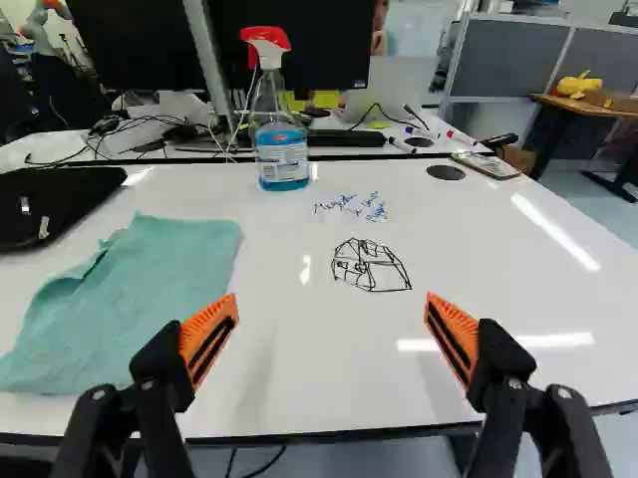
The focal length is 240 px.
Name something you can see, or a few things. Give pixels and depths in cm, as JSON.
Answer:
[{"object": "phone", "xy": [485, 165], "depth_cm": 59.5}, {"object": "black keyboard", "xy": [349, 137], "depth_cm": 70.8}, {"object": "green towel", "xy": [151, 289], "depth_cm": 28.0}, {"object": "spray bottle", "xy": [281, 149], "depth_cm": 46.1}, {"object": "round black disc", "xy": [446, 172], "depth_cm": 58.4}, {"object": "black line drawing", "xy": [371, 267], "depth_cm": 33.8}]

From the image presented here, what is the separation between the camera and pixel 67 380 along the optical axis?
0.643 feet

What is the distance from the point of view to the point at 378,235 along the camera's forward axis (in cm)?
39.5

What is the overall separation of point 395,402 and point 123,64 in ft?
2.741

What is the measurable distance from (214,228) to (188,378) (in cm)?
30.1

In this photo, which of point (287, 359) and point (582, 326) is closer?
point (287, 359)

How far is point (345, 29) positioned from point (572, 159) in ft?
9.369

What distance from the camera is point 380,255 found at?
0.358 metres

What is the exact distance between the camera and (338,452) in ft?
2.286

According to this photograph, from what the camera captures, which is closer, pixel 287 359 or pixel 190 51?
pixel 287 359

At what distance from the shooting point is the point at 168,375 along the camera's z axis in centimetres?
11.0

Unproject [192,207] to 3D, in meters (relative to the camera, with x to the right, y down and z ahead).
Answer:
(-0.263, -0.077, 0.460)

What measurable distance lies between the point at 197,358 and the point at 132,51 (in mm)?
729

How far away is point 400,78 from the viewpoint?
818mm

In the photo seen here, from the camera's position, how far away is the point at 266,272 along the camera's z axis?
0.329m

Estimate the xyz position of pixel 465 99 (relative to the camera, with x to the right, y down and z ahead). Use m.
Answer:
(0.964, -1.047, 1.663)

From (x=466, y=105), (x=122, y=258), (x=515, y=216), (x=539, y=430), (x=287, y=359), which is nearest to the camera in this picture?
(x=539, y=430)

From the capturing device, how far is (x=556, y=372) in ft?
0.731
